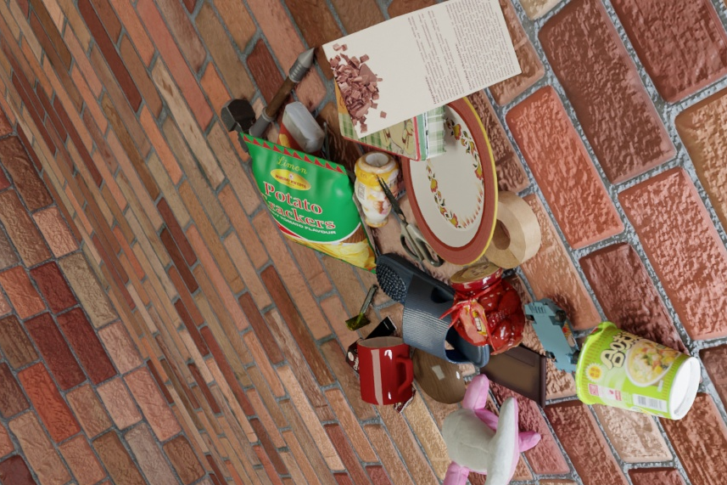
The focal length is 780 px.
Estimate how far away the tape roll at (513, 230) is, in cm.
96.9
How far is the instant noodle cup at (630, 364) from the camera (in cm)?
86.0
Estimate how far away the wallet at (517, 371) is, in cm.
109.9
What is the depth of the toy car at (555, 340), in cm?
98.0
